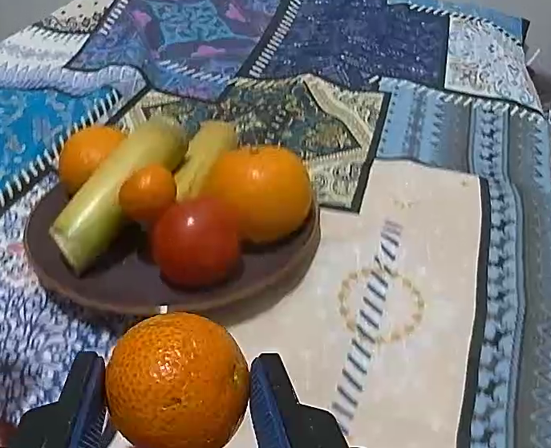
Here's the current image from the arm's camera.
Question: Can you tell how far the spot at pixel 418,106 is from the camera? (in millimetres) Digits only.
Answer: 463

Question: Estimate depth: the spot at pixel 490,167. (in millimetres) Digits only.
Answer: 417

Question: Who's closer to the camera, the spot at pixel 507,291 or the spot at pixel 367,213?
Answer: spot at pixel 507,291

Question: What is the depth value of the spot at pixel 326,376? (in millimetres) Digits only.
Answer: 252

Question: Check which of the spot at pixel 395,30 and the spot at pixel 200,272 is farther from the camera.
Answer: spot at pixel 395,30

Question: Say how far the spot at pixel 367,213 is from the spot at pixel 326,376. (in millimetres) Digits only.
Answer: 132

